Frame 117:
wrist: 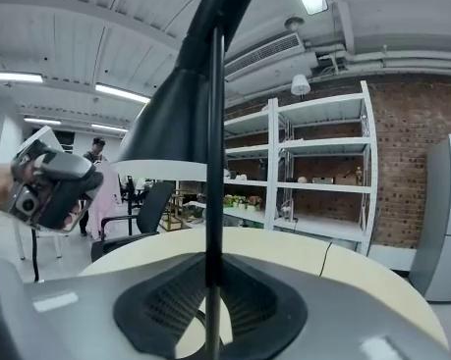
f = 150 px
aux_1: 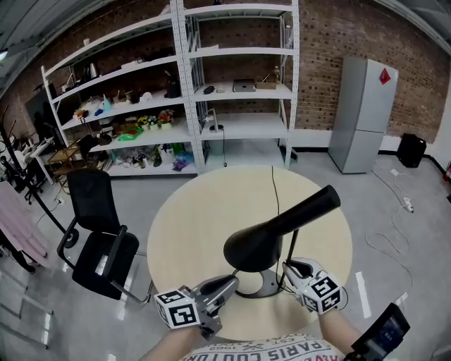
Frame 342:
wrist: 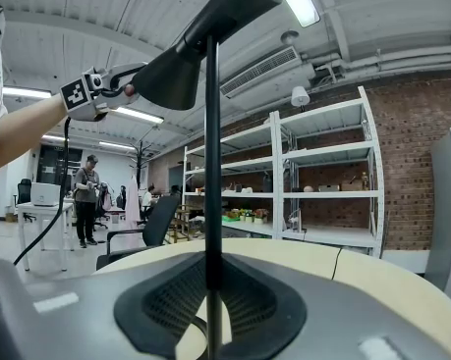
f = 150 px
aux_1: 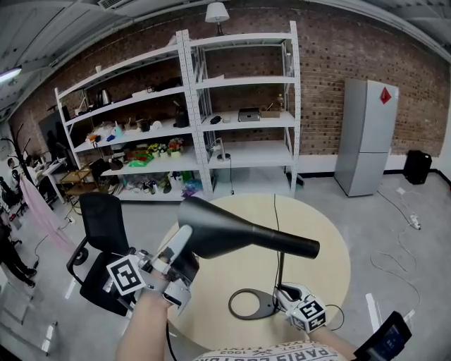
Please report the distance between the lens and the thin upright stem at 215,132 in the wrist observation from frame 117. It's roughly 11 cm from the lens.
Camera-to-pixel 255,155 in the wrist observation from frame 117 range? I'd say 225 cm.
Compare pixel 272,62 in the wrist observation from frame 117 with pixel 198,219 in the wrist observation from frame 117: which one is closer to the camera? Pixel 272,62 in the wrist observation from frame 117, by the look of it.
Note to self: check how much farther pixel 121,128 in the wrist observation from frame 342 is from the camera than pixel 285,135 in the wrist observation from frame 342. I'd say 172 cm.
